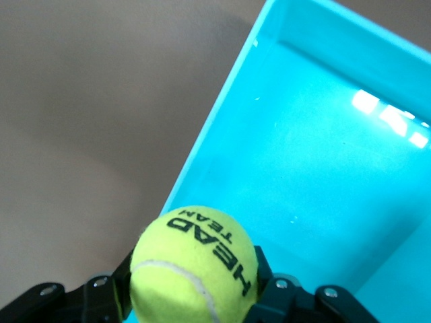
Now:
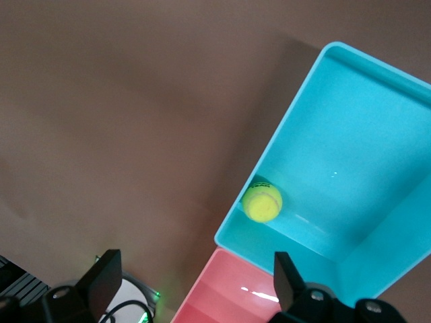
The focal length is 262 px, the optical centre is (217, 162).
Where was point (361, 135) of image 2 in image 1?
[328, 163]
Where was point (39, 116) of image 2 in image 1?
out of view
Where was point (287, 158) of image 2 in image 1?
[225, 194]
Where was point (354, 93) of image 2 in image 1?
[318, 101]
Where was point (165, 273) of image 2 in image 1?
out of view
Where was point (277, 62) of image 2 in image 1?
[208, 50]
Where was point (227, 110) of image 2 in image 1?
[136, 121]
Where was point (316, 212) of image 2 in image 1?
hidden
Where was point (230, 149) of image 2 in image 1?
[143, 179]
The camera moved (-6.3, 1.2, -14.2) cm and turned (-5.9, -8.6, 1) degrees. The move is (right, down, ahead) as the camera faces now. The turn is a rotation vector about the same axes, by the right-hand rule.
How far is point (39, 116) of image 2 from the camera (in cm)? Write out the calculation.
Match in image 1: out of view, so can't triangulate
Depth ≈ 55.2 cm
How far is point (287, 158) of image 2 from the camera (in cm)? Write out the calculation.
Match in image 1: (225, 194)
Lens distortion: small
Corrected for the turn = (225, 194) rotated by (5.9, 8.6, -1) degrees = (265, 167)
Parallax in x = 265 - 287 = -22 px
Pixels from centre = 265 - 217 = 48 px
Depth = (focal length · move right - pixels from centre · move ahead) / parallax = (262 · (-6.3) - 48 · (-14.2)) / (-22) = (-1650.6 - (-681.6)) / (-22) = -969 / (-22) = 44.0 cm
